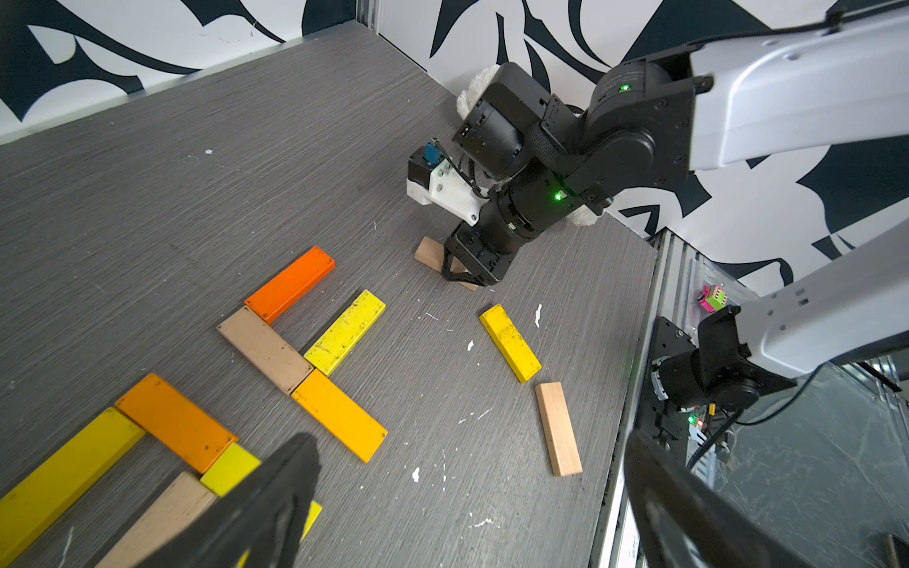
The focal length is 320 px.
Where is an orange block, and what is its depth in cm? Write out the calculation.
Location: (159, 409)
Endpoints: (132, 387), (219, 456)
Size in the image = sqrt((219 - 132)**2 + (456 - 387)**2) = 111 px
True size ~ 8.8 cm
Depth = focal length * true size / size in the image = 320 * 8.8 / 111 = 25.4 cm
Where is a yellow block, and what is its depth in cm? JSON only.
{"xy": [326, 353], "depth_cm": 31.6}
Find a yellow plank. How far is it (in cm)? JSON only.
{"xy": [512, 346], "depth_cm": 38.9}
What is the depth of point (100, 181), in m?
0.333
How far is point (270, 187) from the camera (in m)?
0.396
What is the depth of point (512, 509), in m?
0.317
